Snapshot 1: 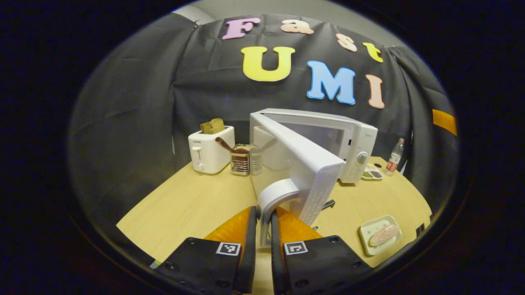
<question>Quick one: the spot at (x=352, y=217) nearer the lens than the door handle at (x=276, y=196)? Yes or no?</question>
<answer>no</answer>
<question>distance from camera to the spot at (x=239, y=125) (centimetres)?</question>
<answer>~81.9 centimetres</answer>
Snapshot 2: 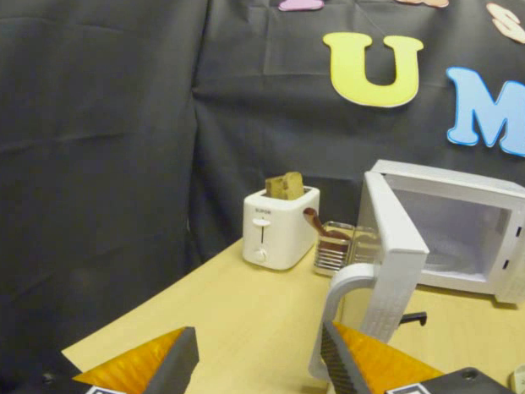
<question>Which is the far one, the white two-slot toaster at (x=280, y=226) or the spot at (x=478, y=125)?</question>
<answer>the spot at (x=478, y=125)</answer>
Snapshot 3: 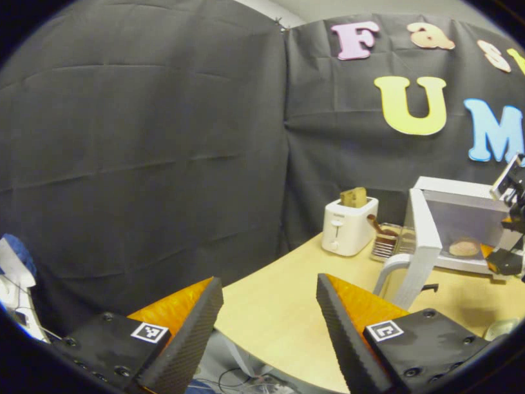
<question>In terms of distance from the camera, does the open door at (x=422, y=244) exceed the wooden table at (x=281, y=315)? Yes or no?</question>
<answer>no</answer>
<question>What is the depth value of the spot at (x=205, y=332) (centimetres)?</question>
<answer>~9.2 centimetres</answer>
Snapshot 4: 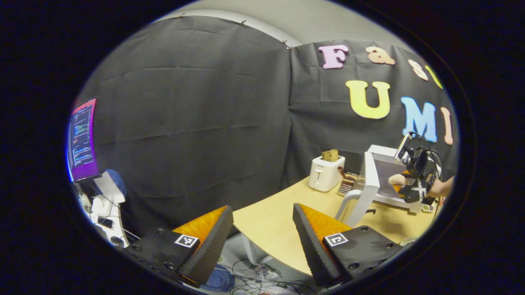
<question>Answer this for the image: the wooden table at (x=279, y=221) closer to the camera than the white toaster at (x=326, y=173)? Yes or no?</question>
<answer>yes</answer>
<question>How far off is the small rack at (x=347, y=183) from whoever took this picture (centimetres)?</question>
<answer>~52.2 centimetres</answer>
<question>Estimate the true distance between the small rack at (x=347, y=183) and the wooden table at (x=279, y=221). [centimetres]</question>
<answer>~38.8 centimetres</answer>
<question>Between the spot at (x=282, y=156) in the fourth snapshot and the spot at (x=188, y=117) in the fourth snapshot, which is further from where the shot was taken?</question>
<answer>the spot at (x=282, y=156) in the fourth snapshot</answer>
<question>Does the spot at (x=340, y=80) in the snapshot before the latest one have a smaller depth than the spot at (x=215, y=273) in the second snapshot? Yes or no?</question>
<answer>no</answer>
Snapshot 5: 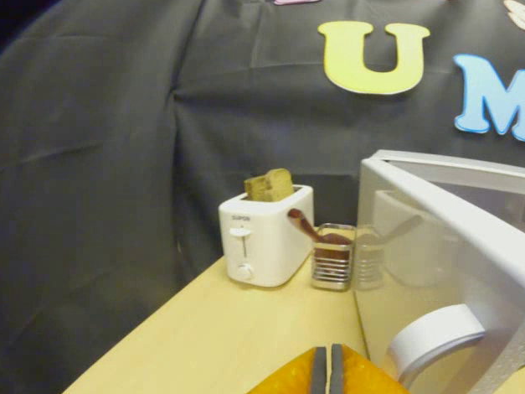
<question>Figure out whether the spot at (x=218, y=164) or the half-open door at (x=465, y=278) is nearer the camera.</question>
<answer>the half-open door at (x=465, y=278)</answer>
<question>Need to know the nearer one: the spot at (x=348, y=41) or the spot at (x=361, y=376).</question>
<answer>the spot at (x=361, y=376)</answer>
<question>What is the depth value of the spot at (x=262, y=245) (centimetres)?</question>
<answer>~46.4 centimetres</answer>
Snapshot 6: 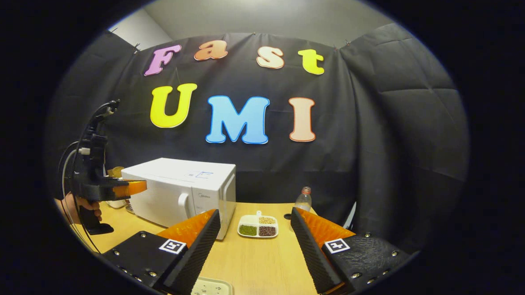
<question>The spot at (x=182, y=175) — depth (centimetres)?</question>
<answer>~38.9 centimetres</answer>
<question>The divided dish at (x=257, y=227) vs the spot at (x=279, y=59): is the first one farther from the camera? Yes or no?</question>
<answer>no</answer>
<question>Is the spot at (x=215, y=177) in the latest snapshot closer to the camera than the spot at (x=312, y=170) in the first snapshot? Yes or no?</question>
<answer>no</answer>
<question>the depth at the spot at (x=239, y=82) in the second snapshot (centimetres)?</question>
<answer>~91.6 centimetres</answer>
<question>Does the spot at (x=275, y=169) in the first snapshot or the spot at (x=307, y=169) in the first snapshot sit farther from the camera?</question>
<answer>the spot at (x=275, y=169) in the first snapshot</answer>
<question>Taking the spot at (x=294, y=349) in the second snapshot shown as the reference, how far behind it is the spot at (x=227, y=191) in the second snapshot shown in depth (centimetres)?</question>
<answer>~67.8 centimetres</answer>
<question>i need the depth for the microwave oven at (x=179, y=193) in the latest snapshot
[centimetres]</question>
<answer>~32.9 centimetres</answer>
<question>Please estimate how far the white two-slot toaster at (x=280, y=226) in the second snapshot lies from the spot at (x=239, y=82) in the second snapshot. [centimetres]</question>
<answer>~66.5 centimetres</answer>
